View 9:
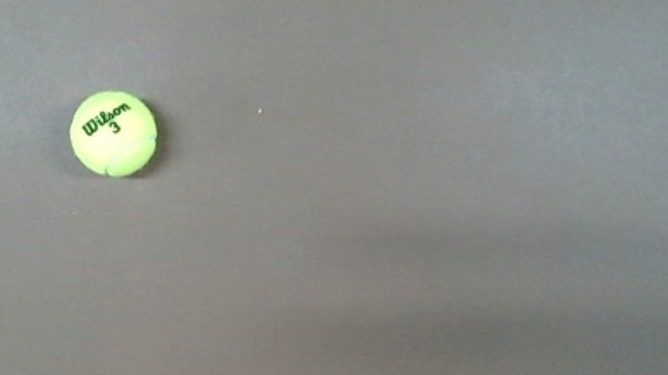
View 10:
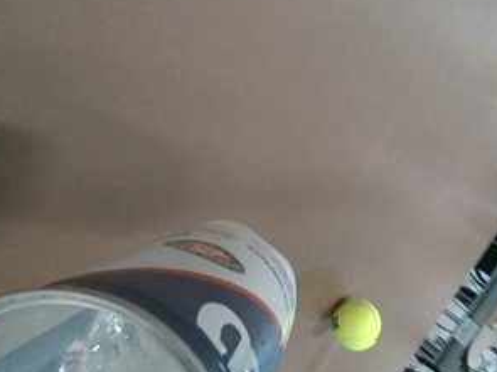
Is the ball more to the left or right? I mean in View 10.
right

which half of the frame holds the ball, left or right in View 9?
left

